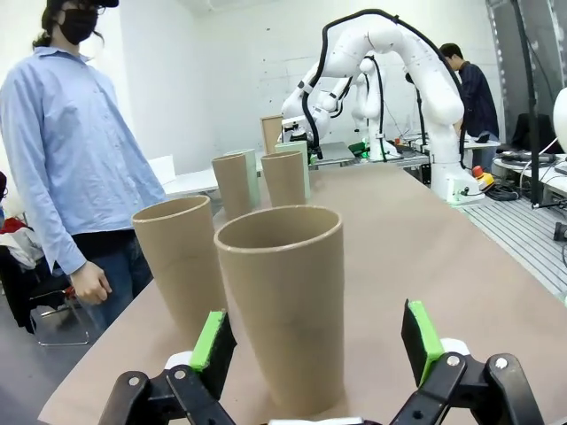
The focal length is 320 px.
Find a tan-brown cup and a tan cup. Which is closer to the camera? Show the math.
Tan-brown cup: at (280, 254), depth ≈ 18.5 cm
Tan cup: at (282, 167), depth ≈ 62.0 cm
Depths: 18.5 < 62.0
Closer to the camera: tan-brown cup
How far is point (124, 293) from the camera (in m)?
0.853
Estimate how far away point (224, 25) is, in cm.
332.0
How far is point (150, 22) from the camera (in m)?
2.195
